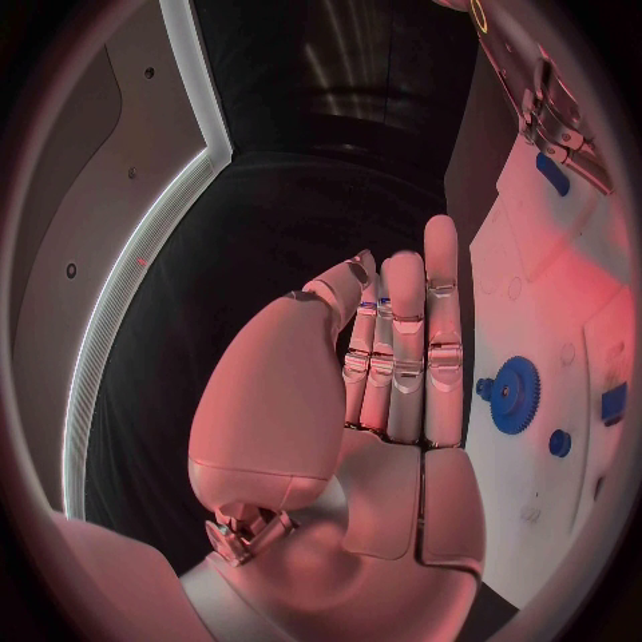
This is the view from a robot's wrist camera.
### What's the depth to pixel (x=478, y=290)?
I'd say 22.6 cm.

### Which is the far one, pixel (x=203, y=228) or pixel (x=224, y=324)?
Pixel (x=203, y=228) is the more distant one.

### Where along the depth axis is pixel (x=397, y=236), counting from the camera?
The depth is 67.2 cm.

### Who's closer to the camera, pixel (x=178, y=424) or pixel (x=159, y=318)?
That would be pixel (x=178, y=424).

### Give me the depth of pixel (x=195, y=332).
Roughly 65.9 cm.

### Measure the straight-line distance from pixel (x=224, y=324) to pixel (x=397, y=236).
I'd say 75.6 cm.

